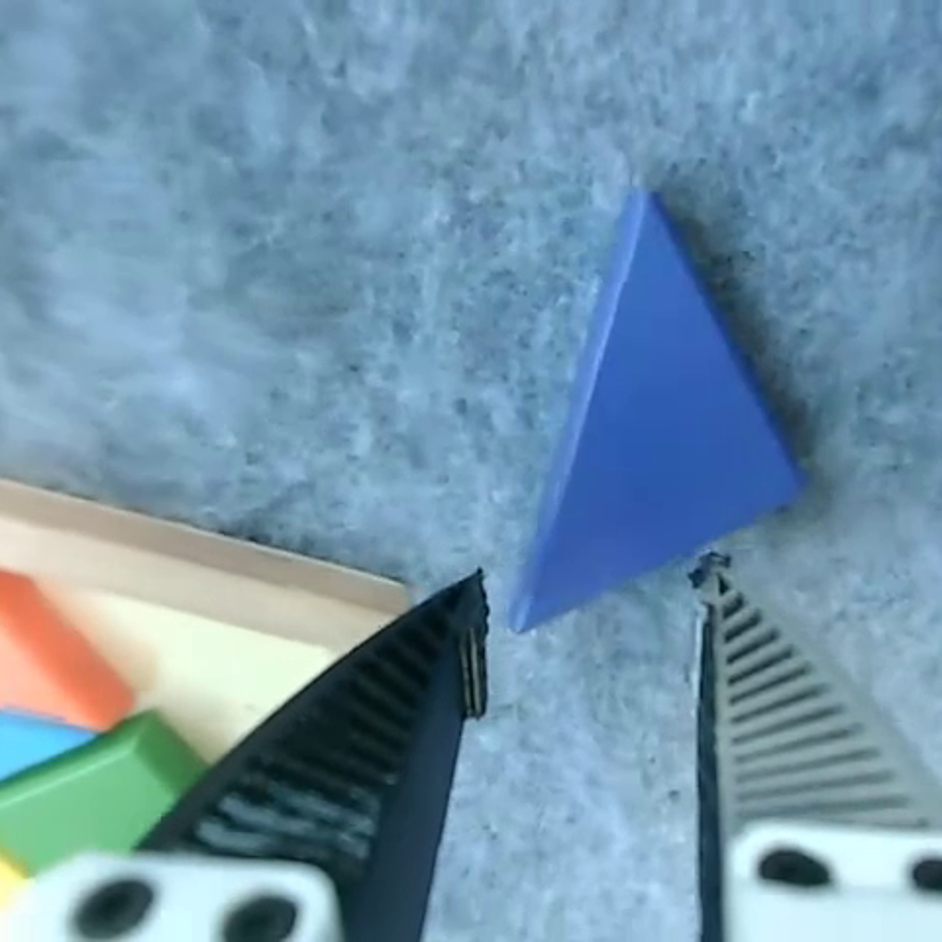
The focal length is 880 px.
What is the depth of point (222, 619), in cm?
12.9
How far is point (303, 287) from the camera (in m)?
0.113
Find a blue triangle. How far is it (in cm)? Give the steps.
Pixel: (670, 460)
Edge pixels: (572, 408), (797, 470)
Span in pixels = √((797 − 572)² + (470 − 408)²) = 233 px
Real span ≈ 3.1 cm
Distance = focal length × real span / span in pixels = 880 × 3.1 / 233 = 11.7 cm
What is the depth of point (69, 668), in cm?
13.3
